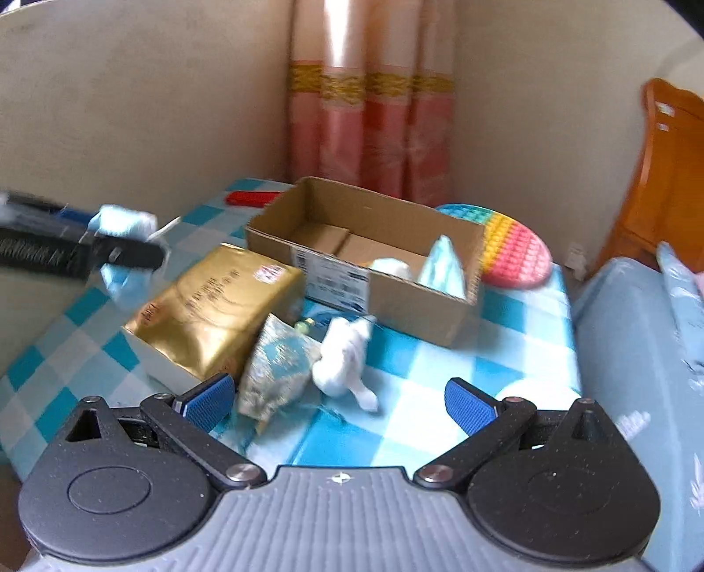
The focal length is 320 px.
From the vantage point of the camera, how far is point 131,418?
0.247 ft

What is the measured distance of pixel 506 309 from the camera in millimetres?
351

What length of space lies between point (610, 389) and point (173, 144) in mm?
1010

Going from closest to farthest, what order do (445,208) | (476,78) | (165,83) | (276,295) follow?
(276,295) < (165,83) < (445,208) < (476,78)

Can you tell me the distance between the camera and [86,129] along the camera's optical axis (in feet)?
0.814

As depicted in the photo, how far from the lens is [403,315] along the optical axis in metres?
0.297

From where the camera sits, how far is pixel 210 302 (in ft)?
0.793

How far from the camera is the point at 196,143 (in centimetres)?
42.9

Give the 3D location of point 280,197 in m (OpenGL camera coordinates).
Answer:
(-0.067, 0.118, -0.353)

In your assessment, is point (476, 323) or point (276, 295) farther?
point (476, 323)

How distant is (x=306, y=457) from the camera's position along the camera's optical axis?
0.717 feet

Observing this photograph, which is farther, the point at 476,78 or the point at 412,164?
the point at 476,78

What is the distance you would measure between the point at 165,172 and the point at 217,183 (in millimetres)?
123

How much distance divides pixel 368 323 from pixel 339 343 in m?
0.049

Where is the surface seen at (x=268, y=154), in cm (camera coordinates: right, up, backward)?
(-14.8, 30.4, -61.4)

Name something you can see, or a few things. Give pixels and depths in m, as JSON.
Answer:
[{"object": "teal-and-gold pouch", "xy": [277, 365], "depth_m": 0.228}, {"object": "rainbow pop mat", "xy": [515, 251], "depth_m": 0.425}, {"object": "white soft toy", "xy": [343, 356], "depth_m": 0.235}, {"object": "gold box", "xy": [215, 308], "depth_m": 0.237}]

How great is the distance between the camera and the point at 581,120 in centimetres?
71.1

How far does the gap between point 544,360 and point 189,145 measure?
54.9 centimetres
